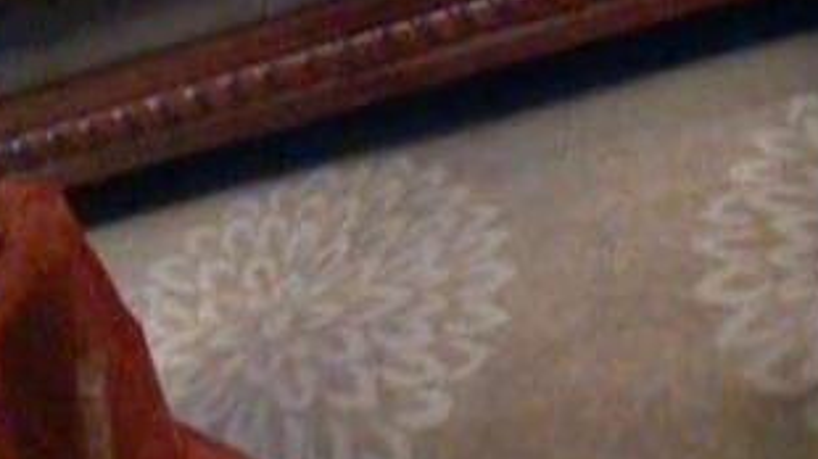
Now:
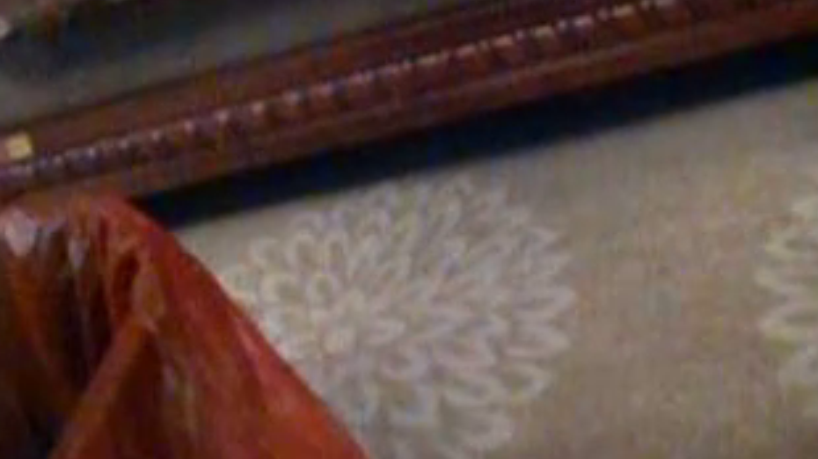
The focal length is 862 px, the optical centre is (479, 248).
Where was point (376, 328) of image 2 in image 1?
[313, 312]
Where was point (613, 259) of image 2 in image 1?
[552, 232]
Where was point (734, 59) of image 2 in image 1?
[673, 30]
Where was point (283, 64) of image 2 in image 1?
[212, 47]
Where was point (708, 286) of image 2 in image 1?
[646, 254]
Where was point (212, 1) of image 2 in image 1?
out of view
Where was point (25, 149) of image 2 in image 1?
out of view
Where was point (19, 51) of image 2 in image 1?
out of view
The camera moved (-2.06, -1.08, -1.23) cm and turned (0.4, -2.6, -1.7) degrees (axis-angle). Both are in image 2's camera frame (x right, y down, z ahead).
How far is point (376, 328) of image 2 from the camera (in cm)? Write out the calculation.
Same point in image 1: (313, 312)
Lens distortion: small, but non-square pixels can throw off triangulation
Depth by eye ≈ 81.9 cm
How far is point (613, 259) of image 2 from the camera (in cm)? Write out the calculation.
Same point in image 1: (552, 232)
Lens distortion: small
Without the rotation = (552, 232) rotated by (-0.4, 2.6, 1.7) degrees = (592, 241)
Shift in x = 592 − 613 = -21 px
Pixels from centre = 592 − 479 = 113 px
Depth = (focal length × move right − pixels from centre × move ahead) ÷ shift = (862 × (-2.06) − 113 × (-1.23)) ÷ (-21) = (-1775.72 − (-138.99)) ÷ (-21) = -1636.73 ÷ (-21) = 77.9 cm
